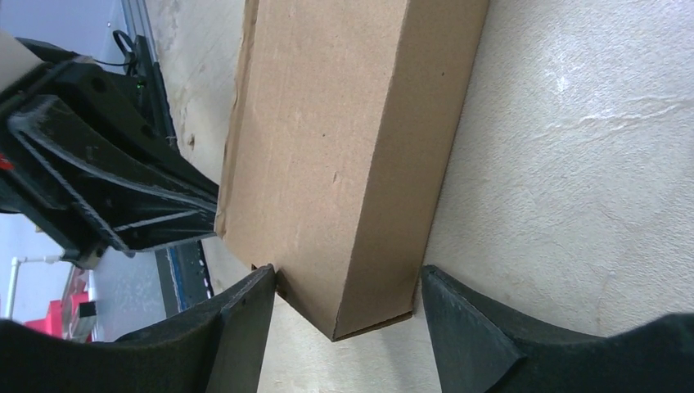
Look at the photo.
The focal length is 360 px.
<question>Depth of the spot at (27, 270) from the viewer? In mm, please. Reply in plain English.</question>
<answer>The spot at (27, 270) sits 1880 mm from the camera.</answer>
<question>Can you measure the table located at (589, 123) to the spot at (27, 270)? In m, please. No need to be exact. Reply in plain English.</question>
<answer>Measured point to point, the table located at (589, 123) and the spot at (27, 270) are 2.57 m apart.</answer>
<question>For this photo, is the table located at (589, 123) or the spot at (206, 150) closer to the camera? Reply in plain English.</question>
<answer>Weighing the table located at (589, 123) against the spot at (206, 150) for camera distance, the nearer is the table located at (589, 123).</answer>
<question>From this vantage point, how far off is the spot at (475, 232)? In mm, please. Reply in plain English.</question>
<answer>In this image, the depth of the spot at (475, 232) is roughly 144 mm.</answer>
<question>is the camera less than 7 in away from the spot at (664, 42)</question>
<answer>yes</answer>
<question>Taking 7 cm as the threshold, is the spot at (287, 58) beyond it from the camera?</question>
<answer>yes</answer>
